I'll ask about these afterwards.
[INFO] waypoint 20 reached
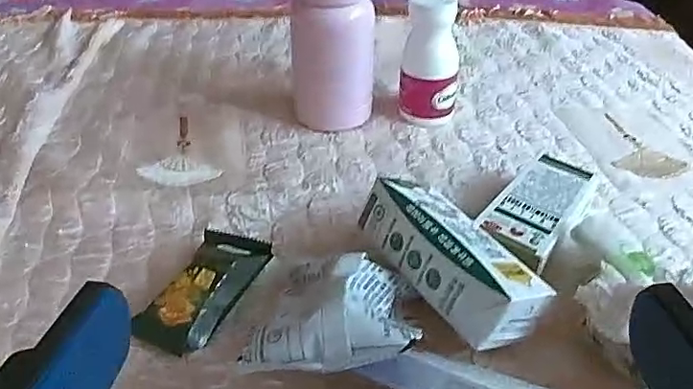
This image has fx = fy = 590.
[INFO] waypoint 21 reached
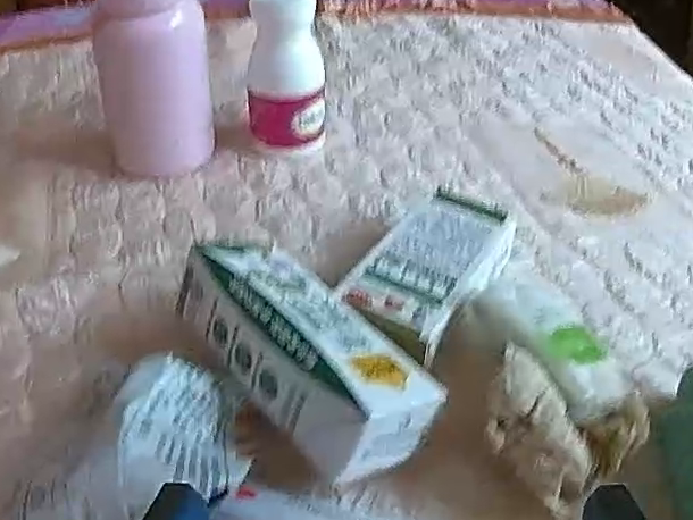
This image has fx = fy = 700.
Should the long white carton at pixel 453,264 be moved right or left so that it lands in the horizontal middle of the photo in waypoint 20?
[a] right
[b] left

[b] left

